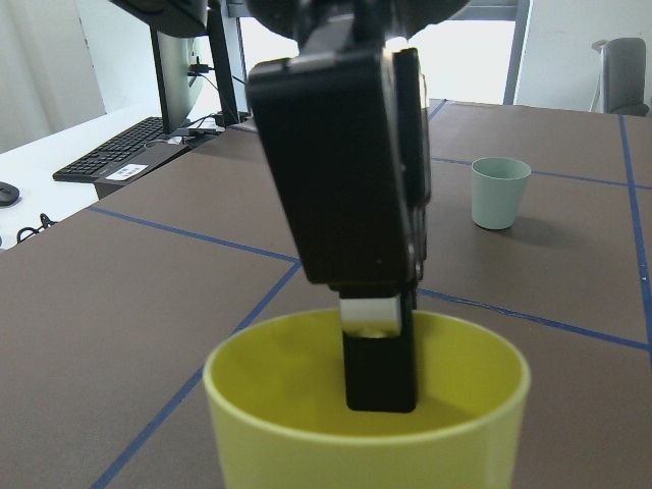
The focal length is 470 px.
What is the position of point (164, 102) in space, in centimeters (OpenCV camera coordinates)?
(-31.9, -28.5, 93.5)

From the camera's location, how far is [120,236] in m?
0.690

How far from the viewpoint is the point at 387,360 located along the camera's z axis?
155 mm

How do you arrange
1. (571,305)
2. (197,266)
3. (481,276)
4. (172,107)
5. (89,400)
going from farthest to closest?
(172,107)
(197,266)
(481,276)
(571,305)
(89,400)

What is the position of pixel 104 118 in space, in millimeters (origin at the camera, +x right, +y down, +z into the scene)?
(-711, -410, 1516)

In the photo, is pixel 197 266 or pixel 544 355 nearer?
pixel 544 355

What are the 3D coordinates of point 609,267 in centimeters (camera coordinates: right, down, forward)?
(35.2, 2.6, 58.6)

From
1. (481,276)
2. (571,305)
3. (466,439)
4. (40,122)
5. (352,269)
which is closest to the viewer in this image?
(466,439)

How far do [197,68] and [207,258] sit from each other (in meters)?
0.678

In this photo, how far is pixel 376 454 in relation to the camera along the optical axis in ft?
0.369

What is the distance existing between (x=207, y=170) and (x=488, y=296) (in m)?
0.566

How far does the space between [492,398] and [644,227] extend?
2.136 feet

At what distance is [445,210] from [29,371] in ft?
1.864

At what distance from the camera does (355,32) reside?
0.121 metres

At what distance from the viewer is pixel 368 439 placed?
0.370ft

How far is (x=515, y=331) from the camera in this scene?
49.7cm

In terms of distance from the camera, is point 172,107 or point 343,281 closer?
point 343,281

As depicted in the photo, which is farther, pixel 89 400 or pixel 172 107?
pixel 172 107

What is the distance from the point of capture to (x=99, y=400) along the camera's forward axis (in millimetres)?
439

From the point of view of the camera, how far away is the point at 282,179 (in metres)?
0.123

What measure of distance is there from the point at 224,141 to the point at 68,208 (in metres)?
0.351

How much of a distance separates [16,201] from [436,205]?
889 mm

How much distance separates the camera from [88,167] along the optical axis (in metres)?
1.131
